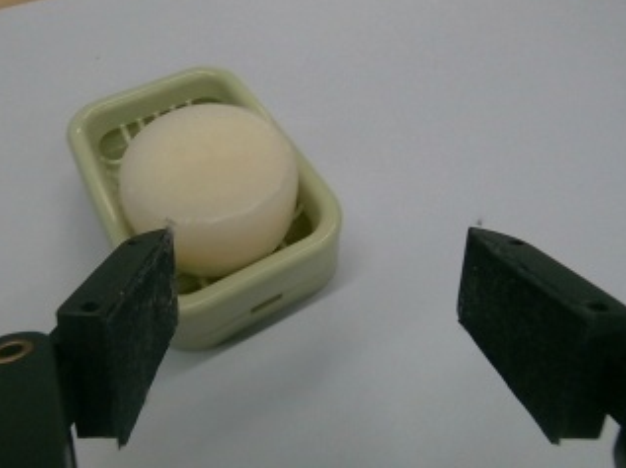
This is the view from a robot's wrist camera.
What's the minimum gripper opening that fits around the round cream soap bar?
about 6.4 cm
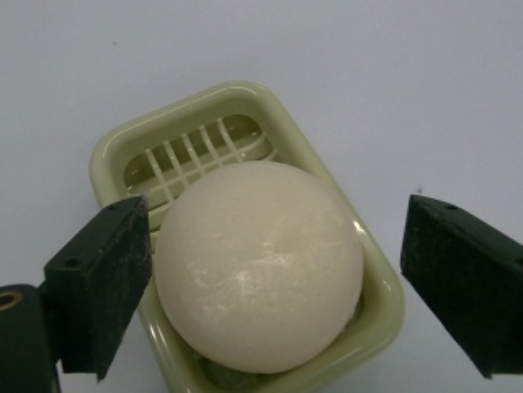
What's the minimum gripper opening that fits around the round soap?
about 6.2 cm
